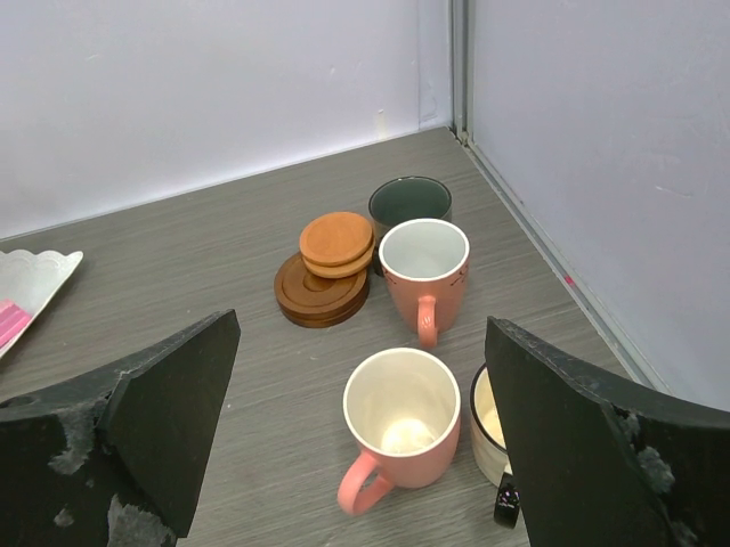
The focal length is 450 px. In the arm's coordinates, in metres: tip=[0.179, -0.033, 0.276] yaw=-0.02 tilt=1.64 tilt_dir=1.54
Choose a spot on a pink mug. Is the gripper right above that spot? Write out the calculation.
Pink mug: at (402, 401)
Where the gripper would land: (425, 537)
Offset right in the picture ≈ -0.008 m
Offset up in the picture ≈ 0.089 m
Picture right, in the arm's axes = (cos(yaw), sin(yaw)) = (cos(-0.02), sin(-0.02)) = (1.000, -0.020)
Picture up, in the arm's axes = (-sin(yaw), cos(yaw)) = (0.020, 1.000)
Move = offset right · picture right + offset up · picture up = -0.008 · (1.000, -0.020) + 0.089 · (0.020, 1.000) = (-0.006, 0.089) m
New position = tip + move = (0.179, -0.033) + (-0.006, 0.089) = (0.173, 0.056) m
Distance to move = √((-0.006)² + 0.089²) = 0.089 m
Lined up (within 0.02 m)? 0.089 ≥ 0.02, so no
